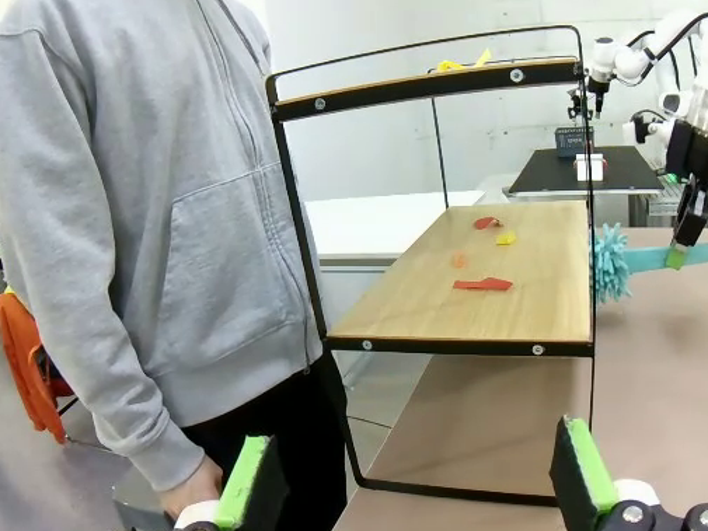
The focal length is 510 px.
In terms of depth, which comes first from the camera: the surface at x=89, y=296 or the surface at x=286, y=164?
surface at x=286, y=164
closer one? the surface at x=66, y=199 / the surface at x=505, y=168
surface at x=66, y=199
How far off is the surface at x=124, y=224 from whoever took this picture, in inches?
19
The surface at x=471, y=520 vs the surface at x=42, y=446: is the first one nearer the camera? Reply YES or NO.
YES
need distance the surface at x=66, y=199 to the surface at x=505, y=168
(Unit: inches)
137
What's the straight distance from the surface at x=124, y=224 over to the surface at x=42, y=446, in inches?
83
